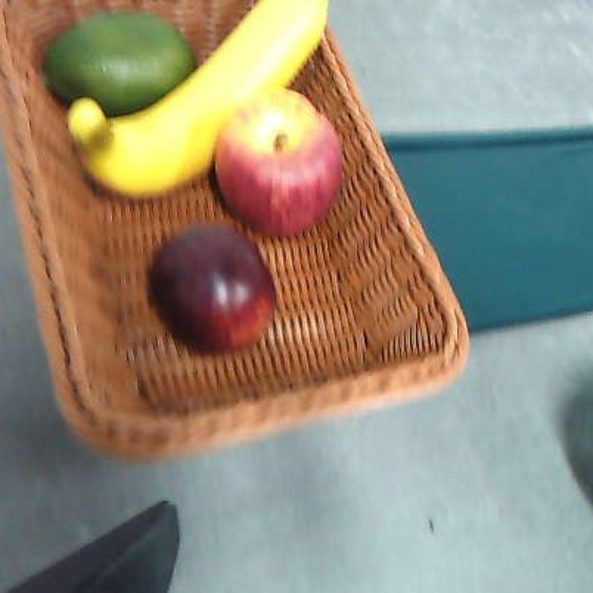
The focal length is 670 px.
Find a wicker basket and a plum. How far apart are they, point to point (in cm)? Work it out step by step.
Wicker basket: at (403, 348), depth ≈ 36.8 cm
Plum: at (216, 283), depth ≈ 31.3 cm
Difference in the image plane ≈ 9.3 cm
Depth difference = 36.8 - 31.3 = 5.5 cm
Distance = √(difference in the image plane² + depth difference²) = √(9.3² + 5.5²) = 10.8 cm
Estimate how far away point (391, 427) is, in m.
0.384
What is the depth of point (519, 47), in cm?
60.2
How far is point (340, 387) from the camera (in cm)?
31.4
